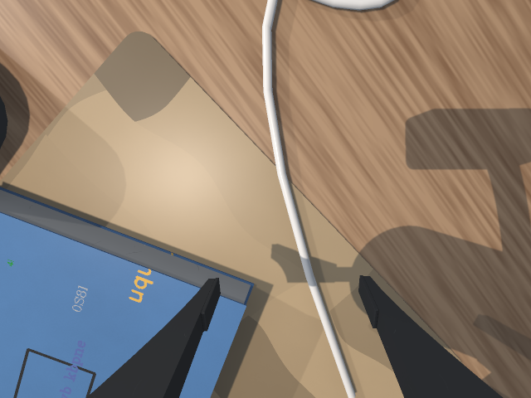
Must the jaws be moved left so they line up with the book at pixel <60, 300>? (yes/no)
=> yes
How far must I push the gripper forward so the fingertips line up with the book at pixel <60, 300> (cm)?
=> 2.3
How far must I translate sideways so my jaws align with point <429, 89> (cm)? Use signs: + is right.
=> +9.0
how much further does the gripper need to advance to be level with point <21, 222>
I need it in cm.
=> 3.2
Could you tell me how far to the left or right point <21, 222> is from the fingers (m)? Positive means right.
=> -0.156
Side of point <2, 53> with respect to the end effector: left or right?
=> left
